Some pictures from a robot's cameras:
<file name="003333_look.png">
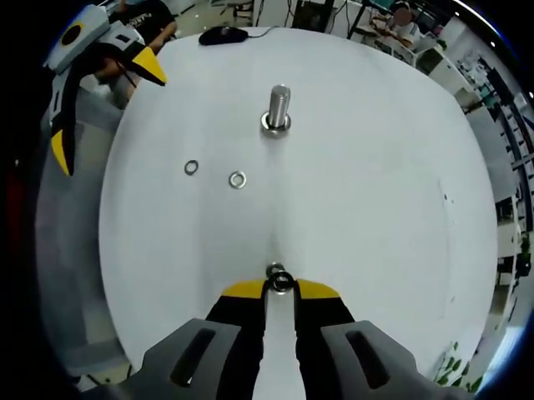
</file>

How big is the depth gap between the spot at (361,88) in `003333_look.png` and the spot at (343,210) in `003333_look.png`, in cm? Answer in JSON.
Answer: {"result_cm": 5.5}
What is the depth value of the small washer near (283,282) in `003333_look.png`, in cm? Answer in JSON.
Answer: {"result_cm": 12.4}
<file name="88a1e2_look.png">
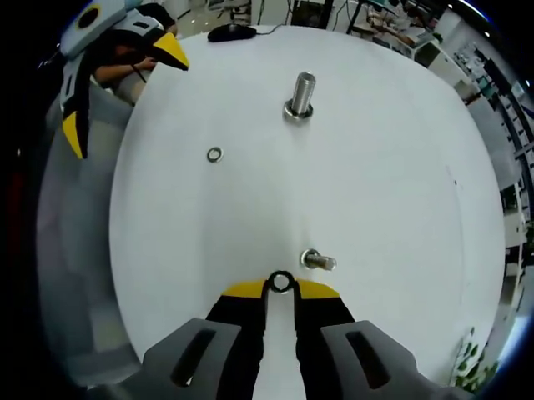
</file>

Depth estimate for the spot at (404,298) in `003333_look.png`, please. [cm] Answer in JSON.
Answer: {"result_cm": 17.3}
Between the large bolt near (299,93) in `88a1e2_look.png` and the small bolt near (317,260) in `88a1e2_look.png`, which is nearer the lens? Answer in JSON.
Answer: {"result": "small bolt"}
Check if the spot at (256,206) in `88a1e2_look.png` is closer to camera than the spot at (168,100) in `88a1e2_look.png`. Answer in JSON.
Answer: {"result": true}
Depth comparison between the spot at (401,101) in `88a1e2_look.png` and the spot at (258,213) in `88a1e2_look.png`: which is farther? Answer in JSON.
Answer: {"result": "spot at (401,101) in `88a1e2_look.png`"}
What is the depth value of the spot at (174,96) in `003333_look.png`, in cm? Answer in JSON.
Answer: {"result_cm": 20.7}
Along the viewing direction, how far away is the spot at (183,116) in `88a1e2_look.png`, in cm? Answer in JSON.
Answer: {"result_cm": 19.6}
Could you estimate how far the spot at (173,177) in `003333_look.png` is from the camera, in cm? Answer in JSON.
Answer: {"result_cm": 18.1}
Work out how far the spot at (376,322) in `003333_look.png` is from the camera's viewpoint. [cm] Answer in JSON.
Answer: {"result_cm": 16.4}
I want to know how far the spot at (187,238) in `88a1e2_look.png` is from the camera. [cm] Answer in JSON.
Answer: {"result_cm": 16.3}
